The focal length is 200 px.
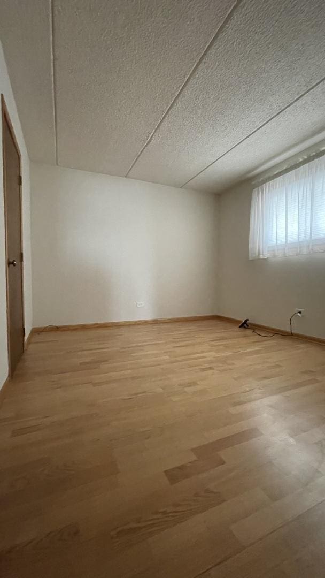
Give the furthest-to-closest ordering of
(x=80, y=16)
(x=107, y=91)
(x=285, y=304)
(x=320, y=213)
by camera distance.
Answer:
(x=285, y=304) > (x=320, y=213) > (x=107, y=91) > (x=80, y=16)

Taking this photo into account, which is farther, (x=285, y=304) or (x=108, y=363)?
(x=285, y=304)

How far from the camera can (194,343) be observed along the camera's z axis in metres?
2.36

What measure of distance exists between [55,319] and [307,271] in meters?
3.41

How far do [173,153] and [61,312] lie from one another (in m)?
2.64

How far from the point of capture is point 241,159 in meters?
2.72

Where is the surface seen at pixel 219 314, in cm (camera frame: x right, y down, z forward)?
(113, 51, 404)

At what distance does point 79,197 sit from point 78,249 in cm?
76

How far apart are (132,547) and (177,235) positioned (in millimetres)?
3543

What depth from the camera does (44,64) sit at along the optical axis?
150cm

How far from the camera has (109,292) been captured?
3.22m

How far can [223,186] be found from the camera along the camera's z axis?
358 centimetres

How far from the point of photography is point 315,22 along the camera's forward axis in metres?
1.22

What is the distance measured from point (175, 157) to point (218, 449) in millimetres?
3019

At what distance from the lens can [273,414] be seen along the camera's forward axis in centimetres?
111

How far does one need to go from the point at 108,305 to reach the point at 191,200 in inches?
94.1

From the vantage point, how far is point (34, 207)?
2807 mm

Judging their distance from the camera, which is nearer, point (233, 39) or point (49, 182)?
point (233, 39)

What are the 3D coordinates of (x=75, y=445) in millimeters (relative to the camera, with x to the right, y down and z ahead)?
(-379, 679, 885)

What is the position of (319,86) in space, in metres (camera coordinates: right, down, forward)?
(1.26, -1.62, 1.64)

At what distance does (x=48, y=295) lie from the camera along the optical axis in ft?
9.53

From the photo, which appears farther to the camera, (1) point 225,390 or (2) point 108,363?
(2) point 108,363

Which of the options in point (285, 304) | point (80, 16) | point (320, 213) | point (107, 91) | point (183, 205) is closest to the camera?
point (80, 16)
